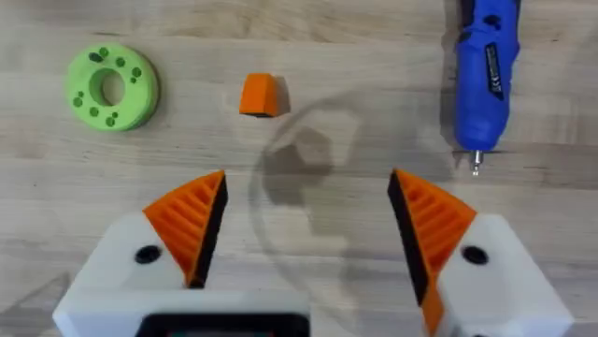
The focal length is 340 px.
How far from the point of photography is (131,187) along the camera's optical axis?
0.374m

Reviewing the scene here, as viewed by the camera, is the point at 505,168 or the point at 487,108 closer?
the point at 487,108

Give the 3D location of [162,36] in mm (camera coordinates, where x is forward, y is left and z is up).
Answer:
(357, 148, 133)

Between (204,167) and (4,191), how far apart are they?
22.8 cm

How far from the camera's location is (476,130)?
0.313 m

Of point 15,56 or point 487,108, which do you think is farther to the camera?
point 15,56

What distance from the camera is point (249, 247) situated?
0.375 metres

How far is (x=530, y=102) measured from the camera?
1.147 feet

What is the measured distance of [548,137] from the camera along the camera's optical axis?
352 mm

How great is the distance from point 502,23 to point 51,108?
45.8cm

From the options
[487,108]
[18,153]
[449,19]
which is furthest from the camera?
[18,153]

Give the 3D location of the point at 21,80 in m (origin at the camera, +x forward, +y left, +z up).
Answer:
(0.368, 0.304, 0.089)

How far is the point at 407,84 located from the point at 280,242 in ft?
0.704

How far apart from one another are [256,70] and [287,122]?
0.204ft

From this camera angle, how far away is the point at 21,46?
0.364 metres

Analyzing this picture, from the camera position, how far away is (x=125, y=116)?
13.62 inches

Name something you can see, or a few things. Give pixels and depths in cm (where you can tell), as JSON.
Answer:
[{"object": "screwdriver", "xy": [485, 69], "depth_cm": 30.7}, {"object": "green ring", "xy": [110, 86]}]

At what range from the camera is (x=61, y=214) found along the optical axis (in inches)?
14.96
